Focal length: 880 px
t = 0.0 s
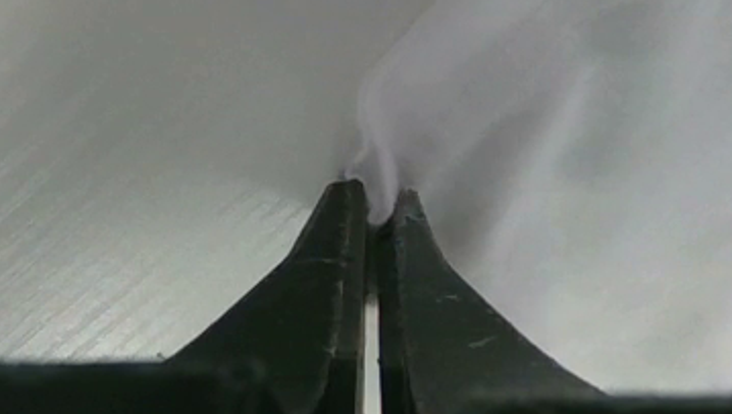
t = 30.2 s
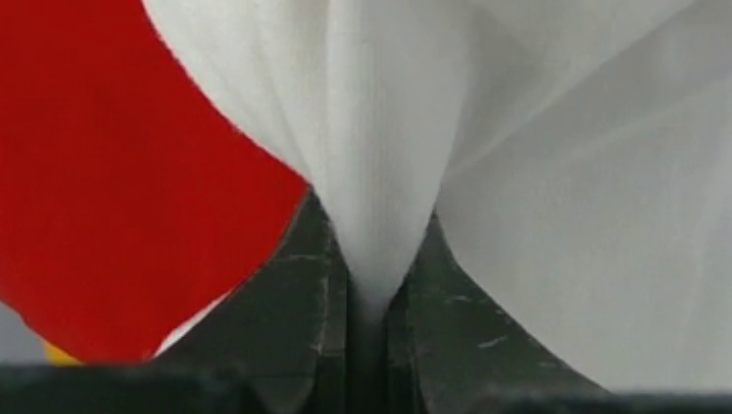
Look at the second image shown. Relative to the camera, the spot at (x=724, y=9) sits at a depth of 0.25 metres.
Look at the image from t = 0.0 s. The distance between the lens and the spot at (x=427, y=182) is 0.15 metres.
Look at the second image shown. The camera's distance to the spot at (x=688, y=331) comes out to 0.28 metres.
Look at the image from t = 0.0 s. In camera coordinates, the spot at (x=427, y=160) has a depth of 0.15 metres.
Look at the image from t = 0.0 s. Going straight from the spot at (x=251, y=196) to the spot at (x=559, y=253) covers 0.06 metres.
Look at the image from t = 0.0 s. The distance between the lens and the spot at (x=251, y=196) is 0.15 metres.
